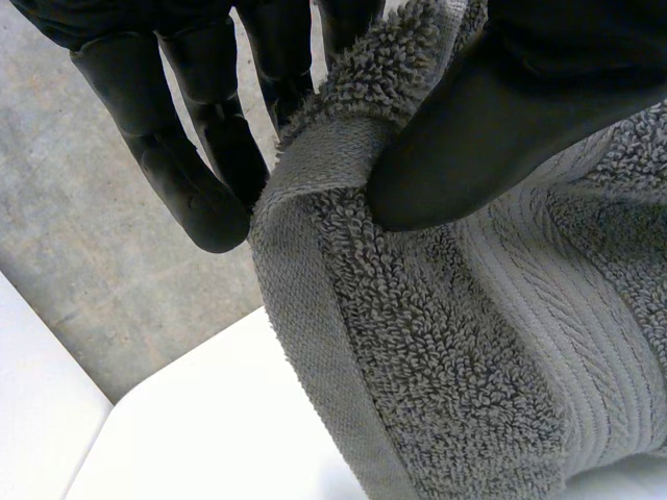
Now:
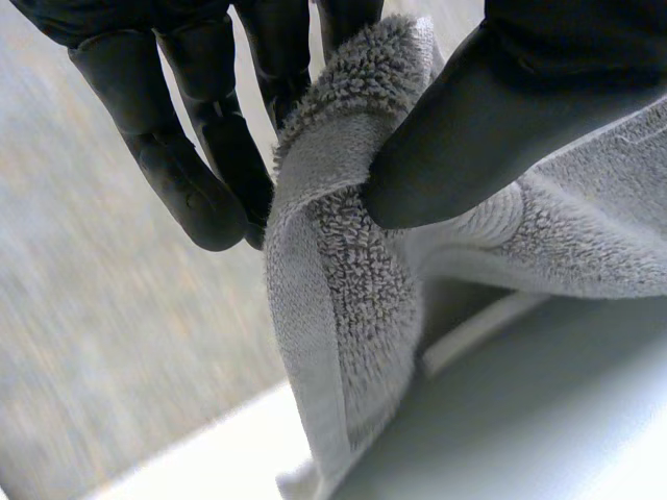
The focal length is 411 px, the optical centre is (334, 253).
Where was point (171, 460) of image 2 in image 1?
[214, 344]
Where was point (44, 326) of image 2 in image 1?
[93, 235]
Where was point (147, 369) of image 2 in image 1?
[185, 269]
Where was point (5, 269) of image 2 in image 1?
[53, 185]
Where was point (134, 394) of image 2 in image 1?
[177, 291]
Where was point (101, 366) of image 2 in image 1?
[145, 268]
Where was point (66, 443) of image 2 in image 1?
[125, 333]
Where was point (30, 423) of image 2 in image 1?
[94, 317]
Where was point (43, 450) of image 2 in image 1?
[108, 339]
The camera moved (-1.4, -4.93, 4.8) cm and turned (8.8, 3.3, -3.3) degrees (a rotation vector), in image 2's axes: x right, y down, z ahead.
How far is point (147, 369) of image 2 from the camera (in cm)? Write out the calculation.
Match in image 1: (185, 269)
Lens distortion: small
Corrected for the turn = (185, 269) rotated by (-8.8, -3.3, 3.3) degrees = (152, 324)
Disparity in y = 324 - 369 = -45 px
Pixels from centre = 324 - 253 = 71 px
Depth = (focal length * move down - pixels from centre * move ahead) / disparity = (411 * (-4.93) - 71 * 4.8) / (-45) = (-2026.23 - 340.8) / (-45) = -2367.03 / (-45) = 52.6 cm
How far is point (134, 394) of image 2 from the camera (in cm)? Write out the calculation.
Match in image 1: (177, 291)
Lens distortion: small
Corrected for the turn = (177, 291) rotated by (-8.8, -3.3, 3.3) degrees = (141, 347)
Disparity in y = 347 - 394 = -47 px
Pixels from centre = 347 - 253 = 94 px
Depth = (focal length * move down - pixels from centre * move ahead) / disparity = (411 * (-4.93) - 94 * 4.8) / (-47) = (-2026.23 - 451.2) / (-47) = -2477.43 / (-47) = 52.7 cm
